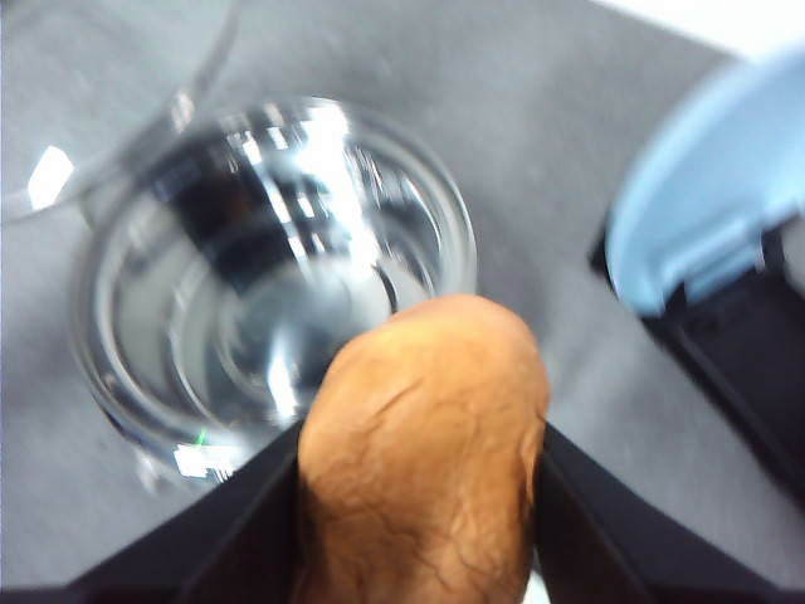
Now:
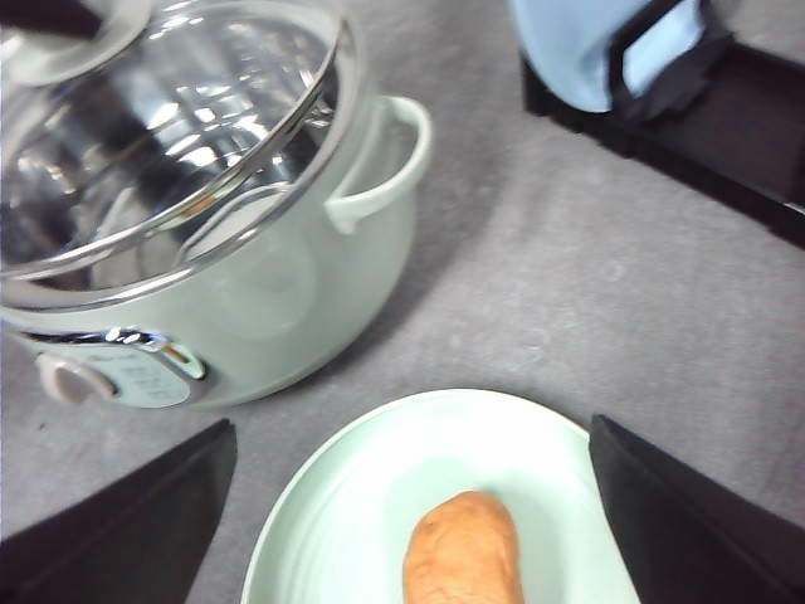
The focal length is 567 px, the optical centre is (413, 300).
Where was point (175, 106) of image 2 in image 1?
[280, 197]
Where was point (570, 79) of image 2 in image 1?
[636, 279]
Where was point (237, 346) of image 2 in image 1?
hidden
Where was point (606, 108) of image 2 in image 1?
[659, 308]
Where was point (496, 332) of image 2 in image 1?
hidden
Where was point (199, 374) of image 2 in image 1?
hidden
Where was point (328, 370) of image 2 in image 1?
hidden
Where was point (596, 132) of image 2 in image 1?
[643, 318]
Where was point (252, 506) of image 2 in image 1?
hidden
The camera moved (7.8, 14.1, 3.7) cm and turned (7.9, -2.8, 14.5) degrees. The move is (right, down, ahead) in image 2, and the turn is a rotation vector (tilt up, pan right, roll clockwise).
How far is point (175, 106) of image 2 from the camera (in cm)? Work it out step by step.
Same point in image 1: (280, 197)
Lens distortion: small
Without the rotation = (280, 197) rotated by (-7.9, 2.8, -14.5) degrees = (299, 308)
Parallax in y = 308 − 106 = 202 px
Pixels from centre = 308 − 300 = 8 px
Depth = (focal length × move down − pixels from centre × move ahead) / parallax = (567 × 14.1 − 8 × 3.7) / 202 = (7994.7 − 29.6) / 202 = 7965.1 / 202 = 39.4 cm
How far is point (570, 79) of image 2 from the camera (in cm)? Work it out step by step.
Same point in image 1: (636, 279)
Lens distortion: small
Without the rotation = (636, 279) rotated by (-7.9, 2.8, -14.5) degrees = (665, 297)
Parallax in y = 297 − 79 = 218 px
Pixels from centre = 297 − 300 = -3 px
Depth = (focal length × move down − pixels from centre × move ahead) / parallax = (567 × 14.1 − (-3) × 3.7) / 218 = (7994.7 − (-11.1)) / 218 = 8005.8 / 218 = 36.7 cm
